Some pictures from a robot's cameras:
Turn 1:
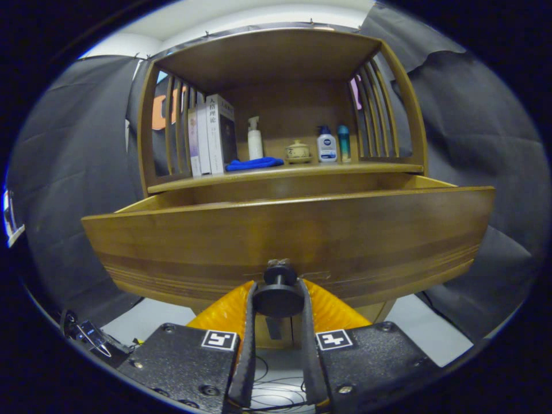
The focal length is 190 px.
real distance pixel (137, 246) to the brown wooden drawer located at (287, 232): 17.1 cm
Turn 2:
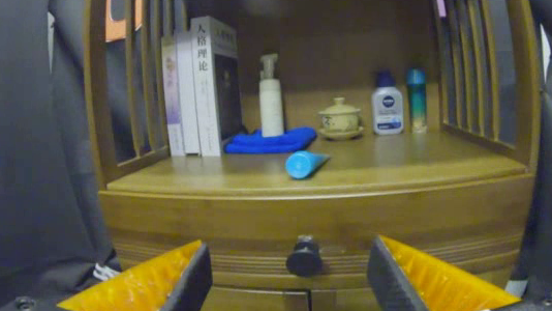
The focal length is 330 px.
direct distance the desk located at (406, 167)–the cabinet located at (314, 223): 14.5 cm
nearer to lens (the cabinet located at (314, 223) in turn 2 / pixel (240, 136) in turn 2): The cabinet located at (314, 223) in turn 2
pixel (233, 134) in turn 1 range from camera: 57.6 cm
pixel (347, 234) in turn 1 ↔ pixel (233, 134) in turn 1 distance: 57.1 cm
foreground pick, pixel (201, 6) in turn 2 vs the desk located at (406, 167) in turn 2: The desk located at (406, 167) in turn 2
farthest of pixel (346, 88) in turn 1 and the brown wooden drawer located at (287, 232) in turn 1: Pixel (346, 88) in turn 1
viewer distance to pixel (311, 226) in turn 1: 14.5 cm
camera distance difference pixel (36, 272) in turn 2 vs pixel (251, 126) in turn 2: 26.9 cm
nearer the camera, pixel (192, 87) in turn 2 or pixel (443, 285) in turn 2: Pixel (443, 285) in turn 2
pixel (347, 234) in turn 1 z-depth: 14.5 cm
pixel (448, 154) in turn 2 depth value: 42.6 cm
